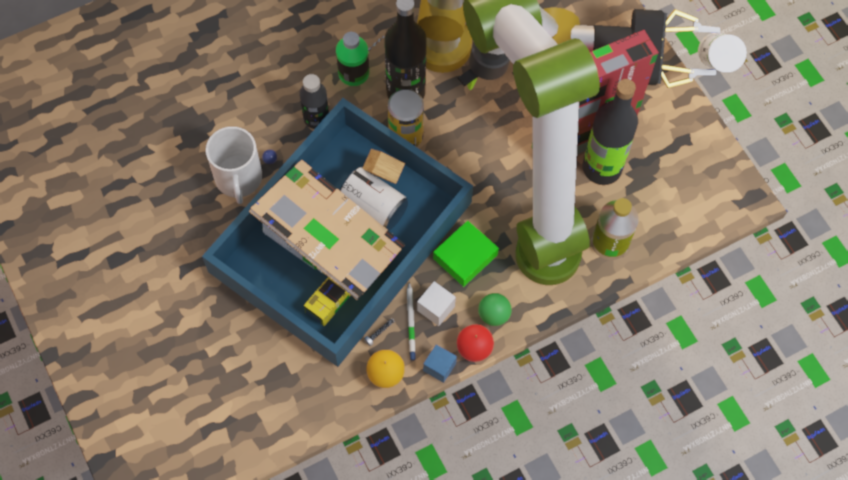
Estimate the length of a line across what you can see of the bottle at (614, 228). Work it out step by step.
True size ≈ 6.4 cm
Edge pixels: (597, 223), (632, 234)
Size in pixels = √((632 - 597)² + (234 - 223)²) = 37 px
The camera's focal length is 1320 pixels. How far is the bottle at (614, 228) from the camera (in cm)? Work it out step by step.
Depth = focal length × true size / size in pixels = 1320 × 6.4 / 37 = 228.3 cm
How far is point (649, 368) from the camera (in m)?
3.179
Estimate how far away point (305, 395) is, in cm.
229.5
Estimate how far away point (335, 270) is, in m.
2.261
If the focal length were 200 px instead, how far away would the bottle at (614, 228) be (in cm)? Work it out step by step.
Depth = focal length × true size / size in pixels = 200 × 6.4 / 37 = 34.6 cm
